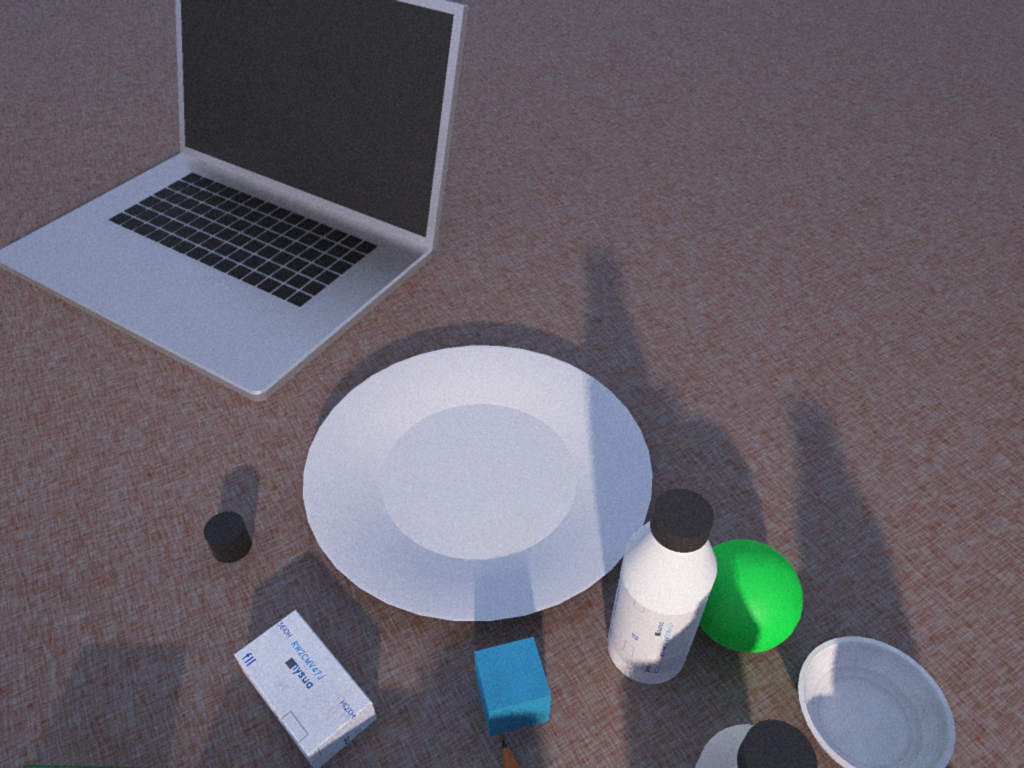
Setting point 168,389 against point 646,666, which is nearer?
point 646,666

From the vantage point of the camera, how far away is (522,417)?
61.5cm

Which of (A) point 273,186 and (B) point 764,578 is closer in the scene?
(B) point 764,578

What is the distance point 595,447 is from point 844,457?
0.631ft

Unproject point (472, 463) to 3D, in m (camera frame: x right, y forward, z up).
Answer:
(-0.030, 0.582, -0.060)

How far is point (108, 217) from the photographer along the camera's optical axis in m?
0.799

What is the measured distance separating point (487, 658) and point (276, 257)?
18.43 inches

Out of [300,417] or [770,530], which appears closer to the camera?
[770,530]

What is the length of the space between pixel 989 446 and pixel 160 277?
0.730 meters

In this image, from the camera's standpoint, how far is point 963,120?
3.236 ft

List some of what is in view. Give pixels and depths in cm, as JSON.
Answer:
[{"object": "box", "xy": [306, 688], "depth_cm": 44.0}, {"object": "ball", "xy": [752, 597], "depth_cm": 44.1}]

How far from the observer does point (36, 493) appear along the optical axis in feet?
1.854

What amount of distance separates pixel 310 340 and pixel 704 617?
39.7 centimetres

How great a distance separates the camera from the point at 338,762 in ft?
1.427

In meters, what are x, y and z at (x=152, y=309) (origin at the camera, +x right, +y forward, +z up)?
(-0.323, 0.695, 0.067)

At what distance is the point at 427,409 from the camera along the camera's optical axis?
2.029ft

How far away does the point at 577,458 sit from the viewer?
0.585 metres

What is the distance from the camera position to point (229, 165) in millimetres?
862
